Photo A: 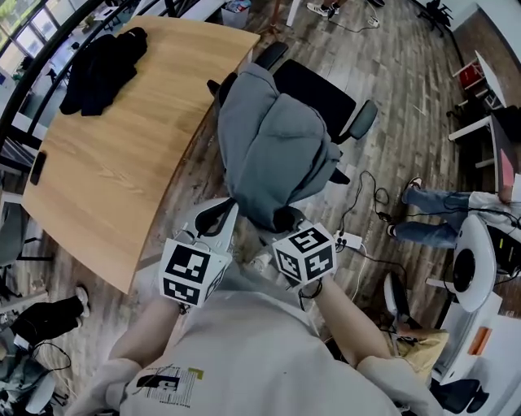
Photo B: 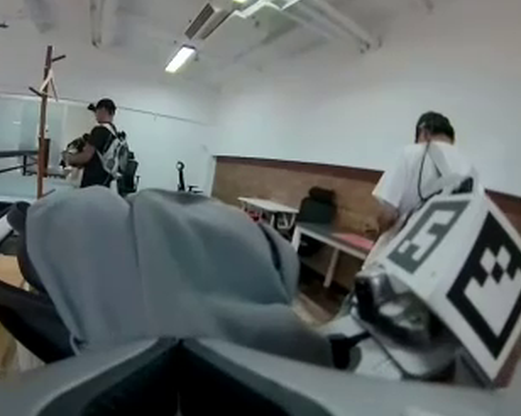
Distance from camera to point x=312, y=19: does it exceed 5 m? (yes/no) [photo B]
No
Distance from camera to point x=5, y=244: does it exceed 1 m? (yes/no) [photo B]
Yes
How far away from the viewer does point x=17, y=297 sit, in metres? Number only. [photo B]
0.24
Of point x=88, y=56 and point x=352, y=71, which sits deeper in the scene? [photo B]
point x=88, y=56
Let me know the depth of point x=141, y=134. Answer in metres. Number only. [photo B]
5.10
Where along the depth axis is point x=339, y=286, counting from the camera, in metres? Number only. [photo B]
3.22
